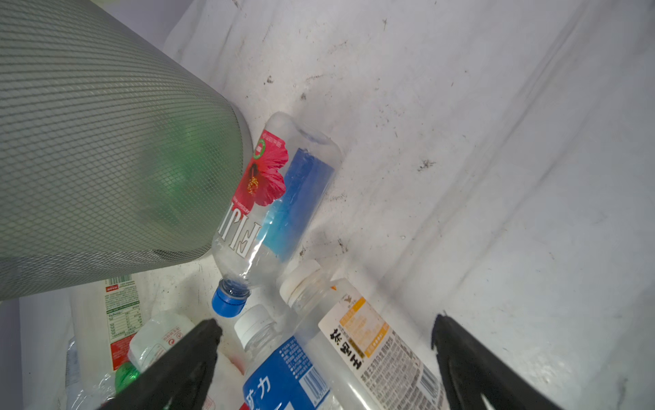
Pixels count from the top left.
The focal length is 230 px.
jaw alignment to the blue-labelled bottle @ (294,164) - left 0.02 metres, then up 0.03 metres
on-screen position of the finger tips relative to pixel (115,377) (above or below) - above
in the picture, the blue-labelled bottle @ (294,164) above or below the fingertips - above
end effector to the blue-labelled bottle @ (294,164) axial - 0.11 metres
